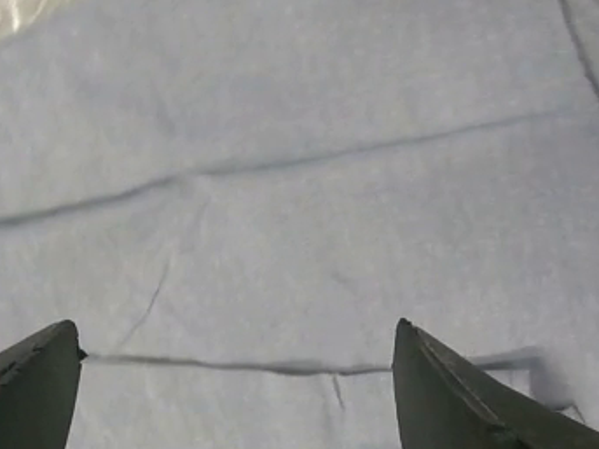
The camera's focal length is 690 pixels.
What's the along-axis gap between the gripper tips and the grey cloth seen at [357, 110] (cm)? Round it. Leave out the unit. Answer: 14
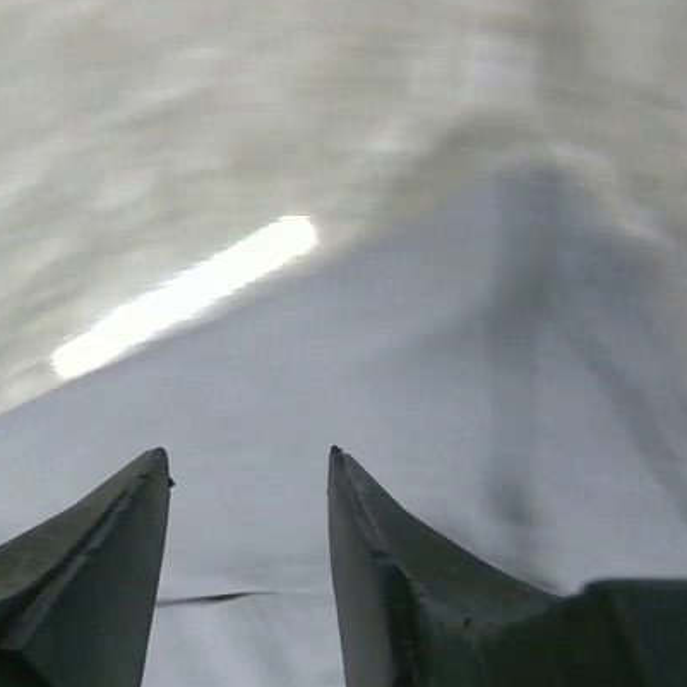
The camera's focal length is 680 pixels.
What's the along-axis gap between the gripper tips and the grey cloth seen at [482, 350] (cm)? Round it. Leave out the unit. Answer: 6
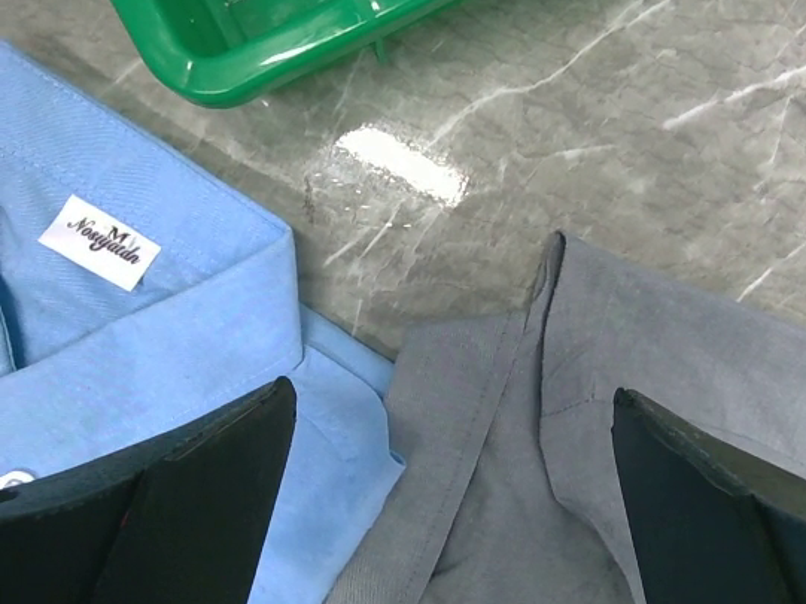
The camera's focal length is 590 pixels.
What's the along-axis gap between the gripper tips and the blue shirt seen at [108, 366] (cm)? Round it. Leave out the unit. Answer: 3
